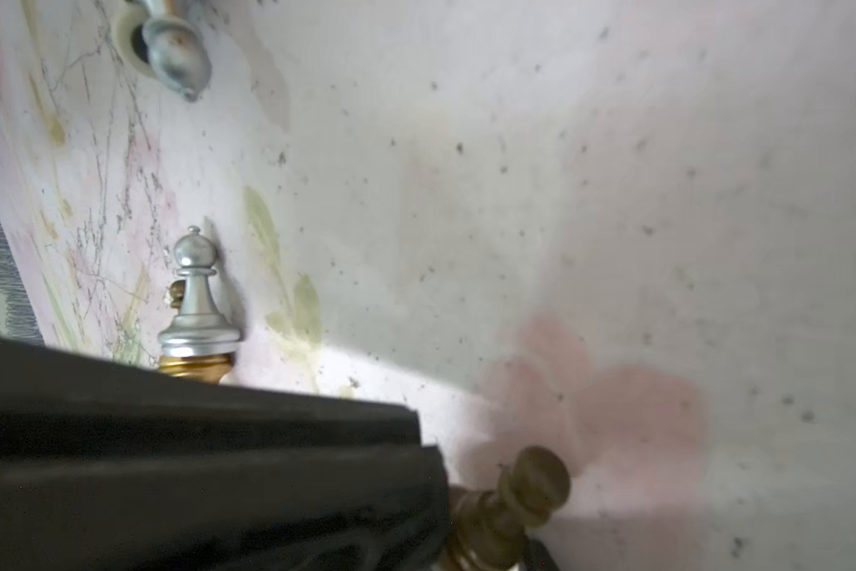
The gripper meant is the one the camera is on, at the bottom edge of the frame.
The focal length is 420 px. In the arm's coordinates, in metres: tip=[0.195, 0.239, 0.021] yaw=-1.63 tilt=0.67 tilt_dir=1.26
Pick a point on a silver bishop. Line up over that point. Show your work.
Silver bishop: pixel (166, 37)
Spot straight below the gripper: (484, 534)
Gap right in the image: about -0.077 m
Gap up in the image: about 0.108 m
Image right, in the arm's axes = (cos(yaw), sin(yaw)) = (cos(-1.63), sin(-1.63)) = (-0.059, -0.998)
Image up, in the arm's axes = (-sin(yaw), cos(yaw)) = (0.998, -0.059)
Move = gap right * image right + gap up * image up = -0.077 * (-0.059, -0.998) + 0.108 * (0.998, -0.059) = (0.112, 0.070) m
Goal = tip + move = (0.195, 0.239) + (0.112, 0.070) = (0.307, 0.309) m
Distance to move = sqrt(0.112^2 + 0.070^2) = 0.132 m
Lined up before the move (within 0.02 m)? 0.132 >= 0.02, so no
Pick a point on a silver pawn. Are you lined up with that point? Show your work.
Silver pawn: pixel (195, 288)
Spot straight below the gripper: (484, 534)
Gap right in the image: about -0.115 m
Gap up in the image: about 0.044 m
Image right, in the arm's axes = (cos(yaw), sin(yaw)) = (cos(-1.63), sin(-1.63)) = (-0.059, -0.998)
Image up, in the arm's axes = (-sin(yaw), cos(yaw)) = (0.998, -0.059)
Move = gap right * image right + gap up * image up = -0.115 * (-0.059, -0.998) + 0.044 * (0.998, -0.059) = (0.051, 0.112) m
Goal = tip + move = (0.195, 0.239) + (0.051, 0.112) = (0.246, 0.351) m
Distance to move = sqrt(0.051^2 + 0.112^2) = 0.123 m
Lined up (within 0.02 m)? 0.123 >= 0.02, so no
